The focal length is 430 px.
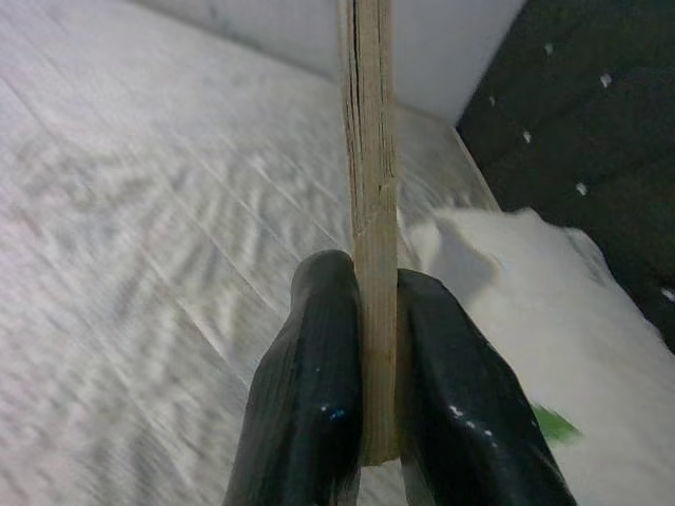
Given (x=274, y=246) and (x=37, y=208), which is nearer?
(x=37, y=208)

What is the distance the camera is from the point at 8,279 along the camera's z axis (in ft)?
1.457

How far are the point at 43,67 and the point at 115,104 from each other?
0.151 m

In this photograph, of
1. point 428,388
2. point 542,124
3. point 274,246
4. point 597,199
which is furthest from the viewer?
point 542,124

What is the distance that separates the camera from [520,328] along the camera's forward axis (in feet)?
1.597

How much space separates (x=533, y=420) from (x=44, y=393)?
439 mm

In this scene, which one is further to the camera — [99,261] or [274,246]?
[274,246]

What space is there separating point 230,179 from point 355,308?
0.698m

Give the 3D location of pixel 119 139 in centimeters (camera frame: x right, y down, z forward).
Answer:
(-36.5, -18.6, 70.0)

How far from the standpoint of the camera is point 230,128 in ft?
2.852

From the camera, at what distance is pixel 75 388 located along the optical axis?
0.388m

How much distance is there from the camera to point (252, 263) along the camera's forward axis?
599mm

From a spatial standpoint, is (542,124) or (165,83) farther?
(542,124)

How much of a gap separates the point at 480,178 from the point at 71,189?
975mm

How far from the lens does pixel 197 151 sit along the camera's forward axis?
0.760 meters

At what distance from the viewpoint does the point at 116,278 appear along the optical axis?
1.619 feet

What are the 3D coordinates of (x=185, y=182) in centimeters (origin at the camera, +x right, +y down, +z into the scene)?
(-24.9, -11.1, 67.7)

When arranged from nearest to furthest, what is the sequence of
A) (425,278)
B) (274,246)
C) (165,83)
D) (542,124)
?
(425,278) < (274,246) < (165,83) < (542,124)

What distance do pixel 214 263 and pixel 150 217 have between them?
0.114 m

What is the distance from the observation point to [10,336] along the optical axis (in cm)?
40.1

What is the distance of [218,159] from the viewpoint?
2.509 feet

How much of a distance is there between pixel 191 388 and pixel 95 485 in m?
0.111

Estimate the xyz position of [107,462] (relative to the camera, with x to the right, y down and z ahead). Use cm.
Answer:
(-19.6, 17.4, 35.5)
